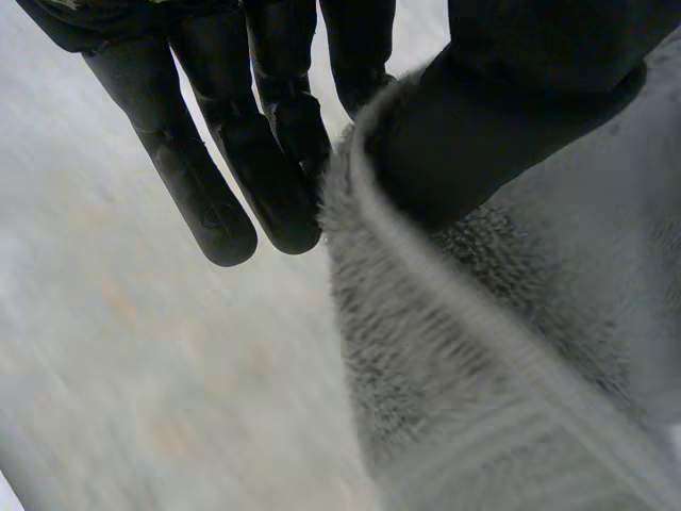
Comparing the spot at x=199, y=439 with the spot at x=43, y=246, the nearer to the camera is the spot at x=199, y=439.
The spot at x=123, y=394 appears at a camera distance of 54.0 cm.
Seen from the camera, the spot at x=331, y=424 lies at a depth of 52.2 cm.
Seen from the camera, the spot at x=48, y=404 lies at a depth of 54.1 cm.
